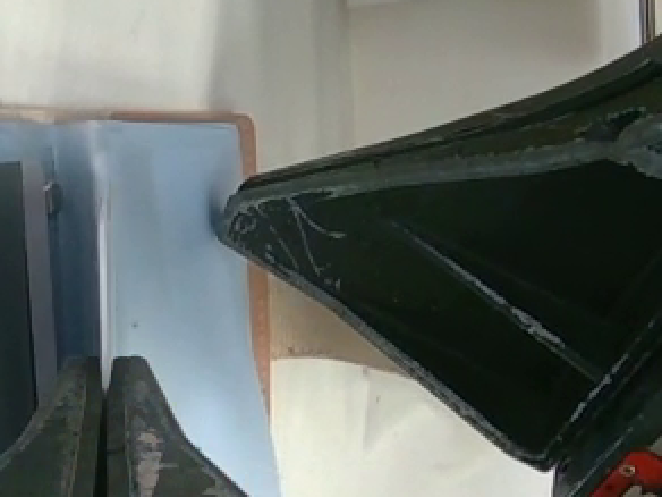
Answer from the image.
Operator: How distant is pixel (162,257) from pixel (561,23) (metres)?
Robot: around 0.132 meters
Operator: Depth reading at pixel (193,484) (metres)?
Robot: around 0.092 meters
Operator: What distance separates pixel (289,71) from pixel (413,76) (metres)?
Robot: around 0.044 meters
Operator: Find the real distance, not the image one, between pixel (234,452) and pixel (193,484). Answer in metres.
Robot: around 0.138 meters
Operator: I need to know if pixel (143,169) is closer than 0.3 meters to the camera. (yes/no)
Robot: yes
